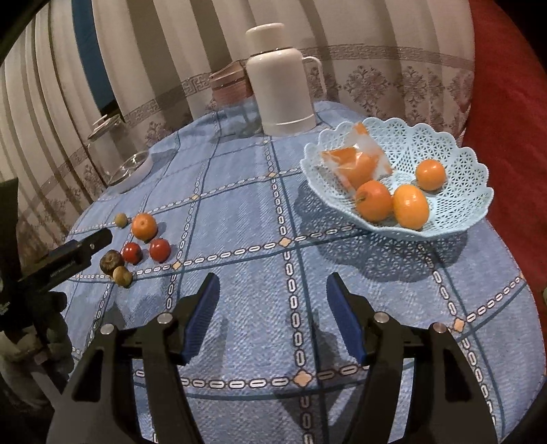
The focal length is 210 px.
Operator: So how far away from us is point (274, 373) in this picture? I need it in metres.
Robot: Looks like 0.121 m.
Operator: So how far away from us is point (431, 196) in this picture? I need it in metres.
Robot: Looks like 0.196 m.
Operator: So how far away from us is point (199, 160) in this picture? I need it in metres.
Robot: Looks like 0.418 m.
Operator: So how far away from us is point (143, 96) in this picture? I need it in metres.
Robot: Looks like 0.482 m.
